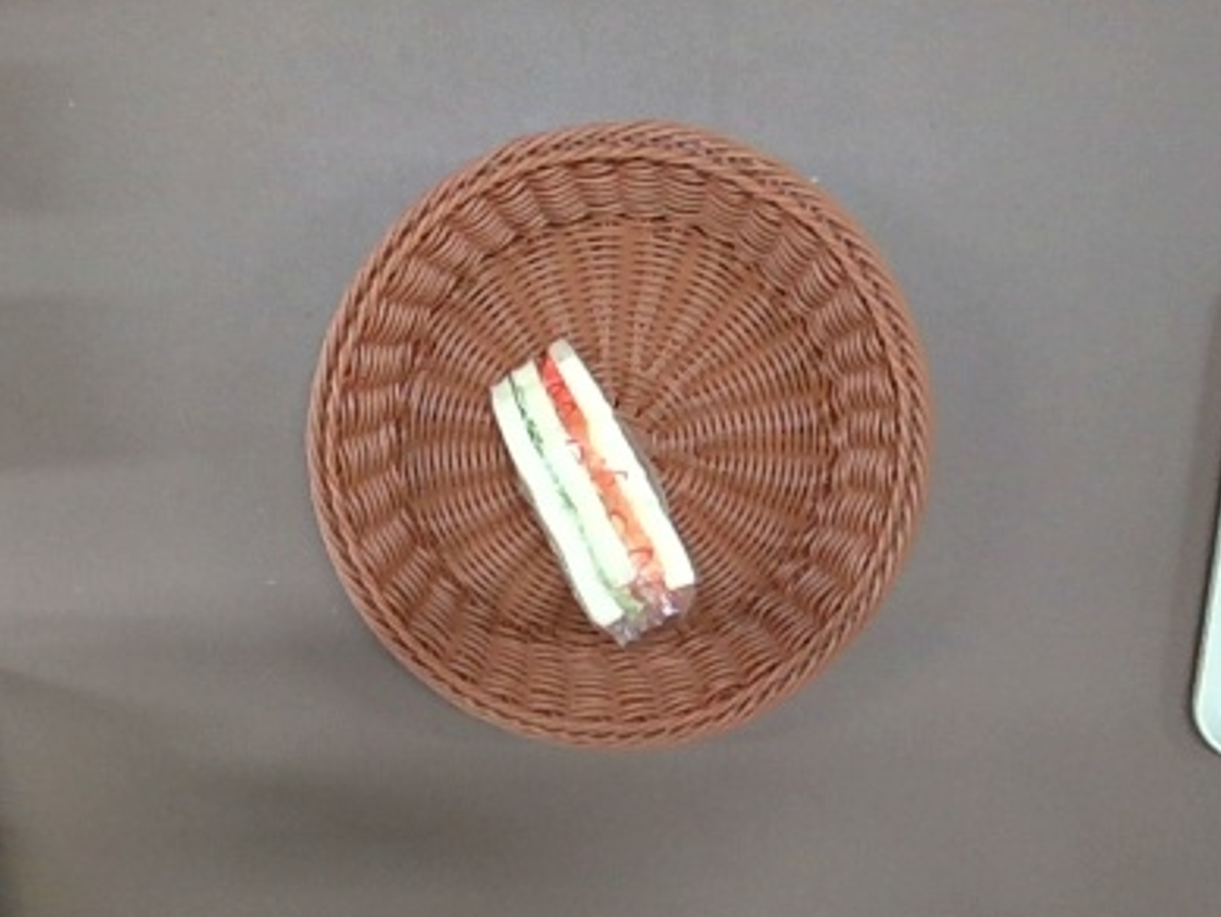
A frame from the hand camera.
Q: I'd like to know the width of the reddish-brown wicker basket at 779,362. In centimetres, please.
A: 29.1 cm
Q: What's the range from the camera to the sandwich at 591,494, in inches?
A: 21.3 in
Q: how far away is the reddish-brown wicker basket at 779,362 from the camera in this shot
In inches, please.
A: 23.8 in
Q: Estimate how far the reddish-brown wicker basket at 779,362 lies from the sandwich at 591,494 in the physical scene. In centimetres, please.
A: 13.6 cm
